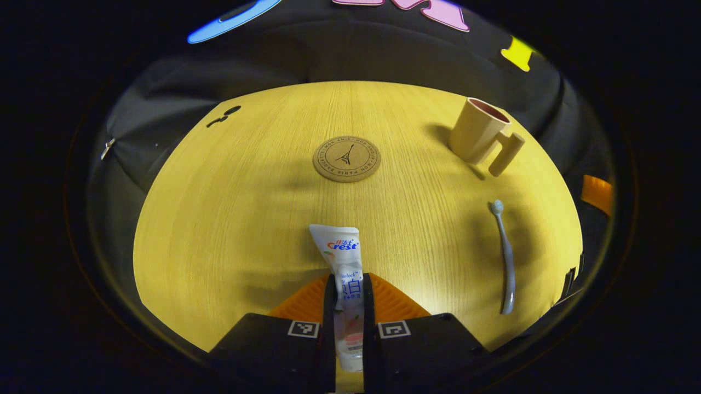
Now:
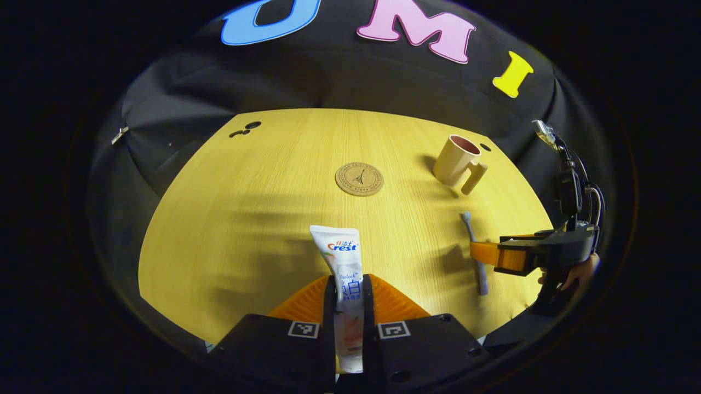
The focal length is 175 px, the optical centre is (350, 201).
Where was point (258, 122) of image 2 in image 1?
[238, 107]
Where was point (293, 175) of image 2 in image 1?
[262, 160]
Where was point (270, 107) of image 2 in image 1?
[253, 90]
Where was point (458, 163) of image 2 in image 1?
[482, 134]
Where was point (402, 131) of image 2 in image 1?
[405, 99]
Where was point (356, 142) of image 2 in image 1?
[346, 113]
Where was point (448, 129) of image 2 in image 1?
[461, 97]
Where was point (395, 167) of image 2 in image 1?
[397, 140]
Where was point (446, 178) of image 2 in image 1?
[466, 153]
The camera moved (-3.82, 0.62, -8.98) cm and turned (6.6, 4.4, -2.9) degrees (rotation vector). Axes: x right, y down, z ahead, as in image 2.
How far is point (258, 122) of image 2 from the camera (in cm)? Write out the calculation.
Same point in image 1: (238, 107)
Lens distortion: too large to triangulate
Estimated depth ≈ 45.6 cm
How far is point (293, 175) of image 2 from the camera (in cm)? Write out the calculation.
Same point in image 1: (262, 160)
Lens distortion: too large to triangulate
Estimated depth ≈ 32.1 cm
